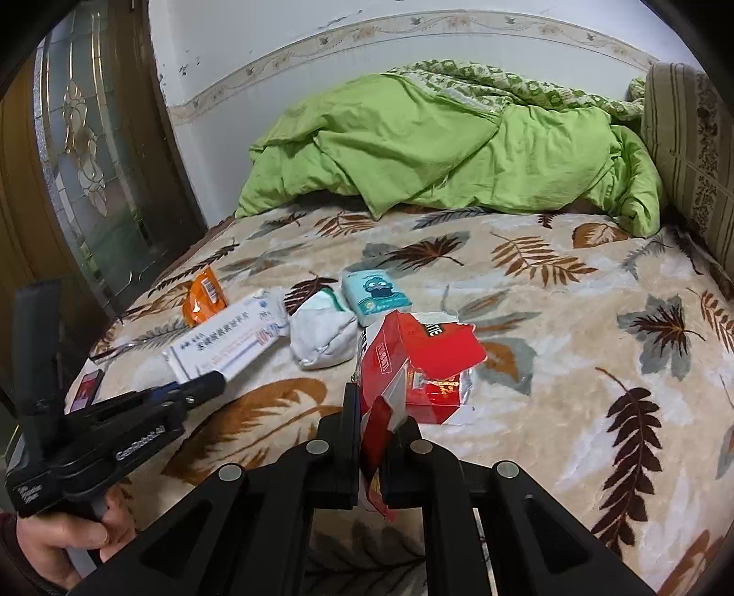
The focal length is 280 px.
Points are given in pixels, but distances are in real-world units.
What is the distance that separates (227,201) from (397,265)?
3.234 feet

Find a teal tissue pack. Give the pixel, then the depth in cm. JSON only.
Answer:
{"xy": [376, 293], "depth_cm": 28.7}

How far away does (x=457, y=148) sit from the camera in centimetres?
45.1

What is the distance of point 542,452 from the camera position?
14.3 centimetres

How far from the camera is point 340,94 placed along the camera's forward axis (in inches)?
20.15

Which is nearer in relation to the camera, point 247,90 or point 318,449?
point 318,449

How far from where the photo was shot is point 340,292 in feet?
1.097

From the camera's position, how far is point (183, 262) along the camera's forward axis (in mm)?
596

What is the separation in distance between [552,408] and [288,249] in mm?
450

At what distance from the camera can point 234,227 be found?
668mm

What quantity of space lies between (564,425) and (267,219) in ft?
2.276

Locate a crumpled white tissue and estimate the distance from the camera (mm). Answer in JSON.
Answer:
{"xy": [320, 334], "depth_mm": 228}

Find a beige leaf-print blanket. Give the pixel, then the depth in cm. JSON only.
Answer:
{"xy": [573, 330], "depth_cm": 21.6}

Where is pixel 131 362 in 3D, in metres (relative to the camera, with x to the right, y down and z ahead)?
(-0.336, 0.068, 0.304)

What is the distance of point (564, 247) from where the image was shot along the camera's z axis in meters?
0.334

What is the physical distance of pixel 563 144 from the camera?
37.0 centimetres

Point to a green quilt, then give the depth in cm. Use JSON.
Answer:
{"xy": [436, 146], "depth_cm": 45.4}

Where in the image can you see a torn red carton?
(413, 361)

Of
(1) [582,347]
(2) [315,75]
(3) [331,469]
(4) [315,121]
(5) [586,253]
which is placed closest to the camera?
(3) [331,469]

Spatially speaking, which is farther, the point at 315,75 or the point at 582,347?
the point at 315,75

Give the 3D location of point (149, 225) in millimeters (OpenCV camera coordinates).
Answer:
(-781, -334, 779)

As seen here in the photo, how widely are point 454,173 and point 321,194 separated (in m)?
0.334
